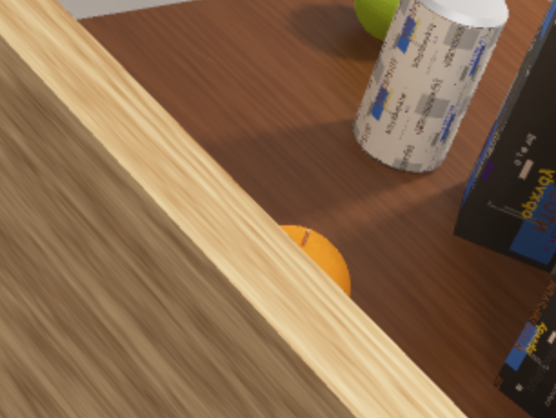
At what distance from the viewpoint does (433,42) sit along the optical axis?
73.8 cm

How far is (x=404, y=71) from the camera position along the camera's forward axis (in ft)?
2.485

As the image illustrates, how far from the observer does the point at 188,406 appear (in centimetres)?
26.0

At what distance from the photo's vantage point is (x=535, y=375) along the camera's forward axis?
2.116ft

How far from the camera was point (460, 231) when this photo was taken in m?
0.761

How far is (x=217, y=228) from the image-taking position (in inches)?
9.76

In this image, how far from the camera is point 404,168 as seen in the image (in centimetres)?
79.5

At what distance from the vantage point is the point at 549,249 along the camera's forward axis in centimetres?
75.0

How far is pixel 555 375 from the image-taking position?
2.086 feet
